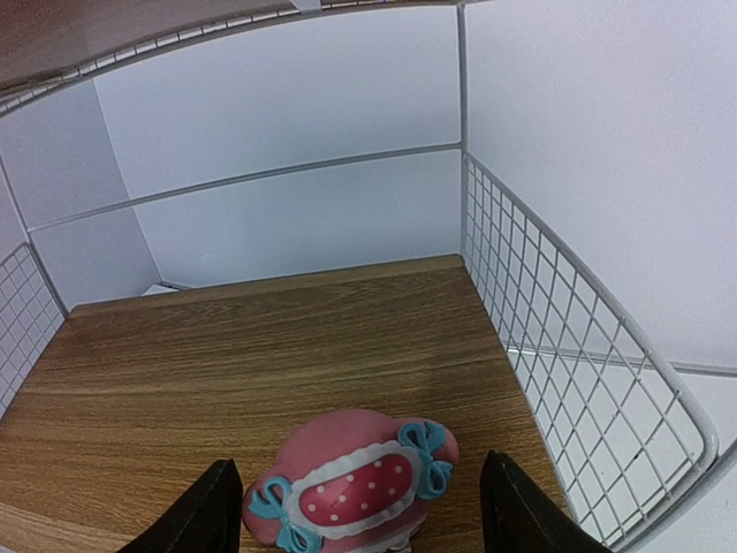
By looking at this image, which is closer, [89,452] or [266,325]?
[89,452]

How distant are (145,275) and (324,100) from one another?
55.0cm

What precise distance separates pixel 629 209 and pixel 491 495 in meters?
0.42

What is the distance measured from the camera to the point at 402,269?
0.792 ft

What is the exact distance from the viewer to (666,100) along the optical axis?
0.29 metres

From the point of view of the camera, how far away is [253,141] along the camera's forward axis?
0.50 m

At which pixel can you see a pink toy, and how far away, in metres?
(346, 490), 0.076 metres

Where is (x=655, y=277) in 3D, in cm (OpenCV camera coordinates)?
(36.7, 0.0, 39.9)

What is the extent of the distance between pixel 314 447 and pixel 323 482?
1.0 cm

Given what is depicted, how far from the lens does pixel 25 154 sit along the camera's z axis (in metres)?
0.45

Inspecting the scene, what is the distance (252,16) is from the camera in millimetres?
163

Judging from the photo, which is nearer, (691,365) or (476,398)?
(476,398)

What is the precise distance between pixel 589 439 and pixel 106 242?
824mm

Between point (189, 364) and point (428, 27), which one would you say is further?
point (428, 27)

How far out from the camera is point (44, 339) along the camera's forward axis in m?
0.52

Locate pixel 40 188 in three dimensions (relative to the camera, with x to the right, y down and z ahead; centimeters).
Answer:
(-52.1, -14.5, 48.9)

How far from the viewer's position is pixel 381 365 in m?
0.18

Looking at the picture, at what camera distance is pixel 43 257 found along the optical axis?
1.686 feet
